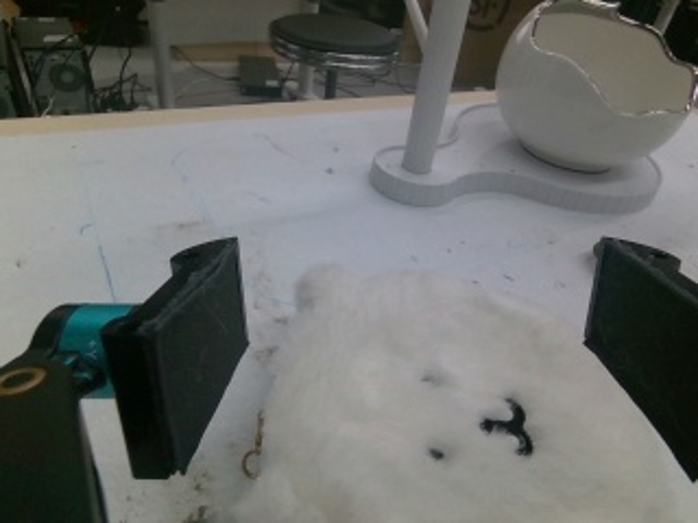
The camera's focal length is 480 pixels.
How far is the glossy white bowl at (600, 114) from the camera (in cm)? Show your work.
True size ≈ 12.8 cm
Edges: (510, 36), (667, 140)
Apparent size = sqrt((667 - 510)^2 + (140 - 36)^2) = 188 px
Depth = focal length * true size / apparent size = 480 * 12.8 / 188 = 32.7 cm
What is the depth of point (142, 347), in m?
0.067
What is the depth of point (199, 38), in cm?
166.2
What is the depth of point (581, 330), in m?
0.231
